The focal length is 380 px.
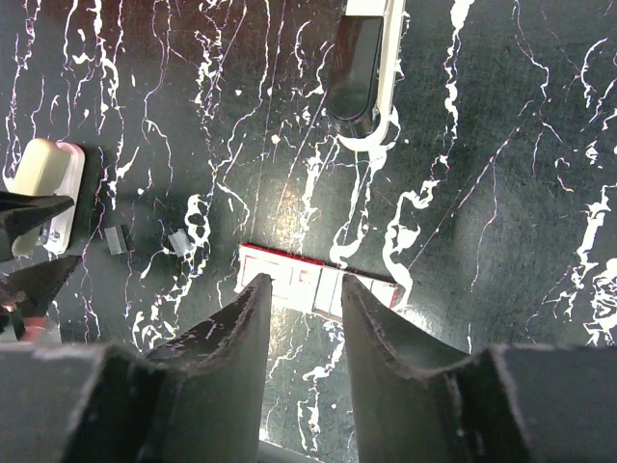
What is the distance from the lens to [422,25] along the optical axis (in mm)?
254

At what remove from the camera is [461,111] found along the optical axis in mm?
253

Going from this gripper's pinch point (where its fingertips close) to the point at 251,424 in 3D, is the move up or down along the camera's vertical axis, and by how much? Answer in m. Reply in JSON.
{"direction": "down", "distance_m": 0.029}

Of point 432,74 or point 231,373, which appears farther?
point 432,74

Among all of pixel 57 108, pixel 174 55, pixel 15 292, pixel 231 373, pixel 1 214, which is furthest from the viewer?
pixel 57 108

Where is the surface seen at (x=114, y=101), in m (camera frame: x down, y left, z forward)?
(-0.119, 0.176, 0.333)

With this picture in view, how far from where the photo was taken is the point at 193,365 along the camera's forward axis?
0.211 ft

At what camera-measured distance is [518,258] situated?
25.3 cm

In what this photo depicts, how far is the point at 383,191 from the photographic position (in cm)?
27.4

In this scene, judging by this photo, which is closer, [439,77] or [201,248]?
[439,77]

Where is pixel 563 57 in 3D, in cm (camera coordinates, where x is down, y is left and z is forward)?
(-11.1, -15.6, 23.3)

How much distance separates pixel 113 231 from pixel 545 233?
0.35m

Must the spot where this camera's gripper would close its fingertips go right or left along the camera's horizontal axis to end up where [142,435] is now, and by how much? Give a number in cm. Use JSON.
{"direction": "left", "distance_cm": 1.8}

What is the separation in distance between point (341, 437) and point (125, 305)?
22.9 centimetres

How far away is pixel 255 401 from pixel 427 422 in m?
0.06

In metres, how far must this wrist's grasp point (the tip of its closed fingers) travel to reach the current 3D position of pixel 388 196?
0.14

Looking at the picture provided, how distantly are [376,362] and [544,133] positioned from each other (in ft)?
0.77

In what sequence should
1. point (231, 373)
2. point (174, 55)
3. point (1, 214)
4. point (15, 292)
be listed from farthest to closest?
point (174, 55), point (15, 292), point (1, 214), point (231, 373)

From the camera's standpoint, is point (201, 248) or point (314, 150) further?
point (201, 248)

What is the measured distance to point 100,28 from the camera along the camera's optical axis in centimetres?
32.8

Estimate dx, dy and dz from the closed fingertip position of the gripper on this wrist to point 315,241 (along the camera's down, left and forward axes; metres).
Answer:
(-0.015, -0.004, 0.145)

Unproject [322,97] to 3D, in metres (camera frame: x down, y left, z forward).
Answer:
(-0.102, -0.007, 0.279)

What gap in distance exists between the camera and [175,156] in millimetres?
321

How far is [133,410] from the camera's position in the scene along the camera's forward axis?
0.04 m

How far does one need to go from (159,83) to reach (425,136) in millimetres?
224

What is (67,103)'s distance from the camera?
1.142 feet

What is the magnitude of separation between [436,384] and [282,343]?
28.0 cm
